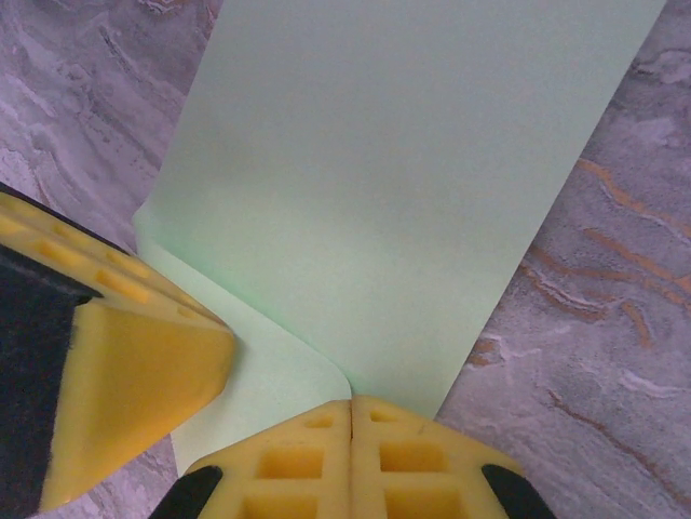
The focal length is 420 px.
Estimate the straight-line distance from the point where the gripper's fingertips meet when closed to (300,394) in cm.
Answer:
1.4

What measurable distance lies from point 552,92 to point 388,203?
0.04 metres

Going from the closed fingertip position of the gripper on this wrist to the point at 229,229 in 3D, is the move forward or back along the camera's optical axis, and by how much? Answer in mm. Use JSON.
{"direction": "forward", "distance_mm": 18}

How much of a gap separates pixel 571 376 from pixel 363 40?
8.4cm

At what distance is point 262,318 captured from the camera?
0.346 ft

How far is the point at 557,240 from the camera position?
3.15 inches

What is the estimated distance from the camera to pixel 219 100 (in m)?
0.11

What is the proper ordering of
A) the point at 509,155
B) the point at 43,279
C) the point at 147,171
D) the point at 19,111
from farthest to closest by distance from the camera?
the point at 19,111 > the point at 147,171 > the point at 509,155 > the point at 43,279

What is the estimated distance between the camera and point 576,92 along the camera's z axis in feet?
0.26

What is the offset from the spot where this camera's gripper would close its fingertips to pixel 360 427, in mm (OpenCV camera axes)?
(1, -5, -18)

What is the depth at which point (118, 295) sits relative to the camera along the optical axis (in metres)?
0.07

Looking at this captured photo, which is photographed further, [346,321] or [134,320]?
[346,321]

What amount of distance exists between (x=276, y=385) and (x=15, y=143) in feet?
0.44

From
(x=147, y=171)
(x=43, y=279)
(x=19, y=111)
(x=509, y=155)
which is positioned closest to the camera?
(x=43, y=279)

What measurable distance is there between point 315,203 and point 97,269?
0.05m

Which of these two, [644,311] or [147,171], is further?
[147,171]

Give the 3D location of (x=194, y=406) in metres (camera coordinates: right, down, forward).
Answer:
(-0.032, 0.031, 0.089)

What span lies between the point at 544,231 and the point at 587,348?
2.3 centimetres

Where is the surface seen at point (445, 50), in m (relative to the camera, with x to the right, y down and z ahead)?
(0.021, -0.044, 0.088)

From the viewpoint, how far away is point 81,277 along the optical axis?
72mm

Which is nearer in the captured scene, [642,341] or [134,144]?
[642,341]

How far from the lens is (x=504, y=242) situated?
84 mm

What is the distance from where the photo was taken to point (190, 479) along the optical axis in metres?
0.06

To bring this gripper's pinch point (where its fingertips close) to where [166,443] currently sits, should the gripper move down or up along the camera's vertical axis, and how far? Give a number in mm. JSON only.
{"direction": "down", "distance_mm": 18}

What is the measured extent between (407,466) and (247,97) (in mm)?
93

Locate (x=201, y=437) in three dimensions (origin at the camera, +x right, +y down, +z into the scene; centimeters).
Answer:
(-3.9, 4.7, 11.1)

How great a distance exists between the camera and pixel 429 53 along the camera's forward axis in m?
0.09
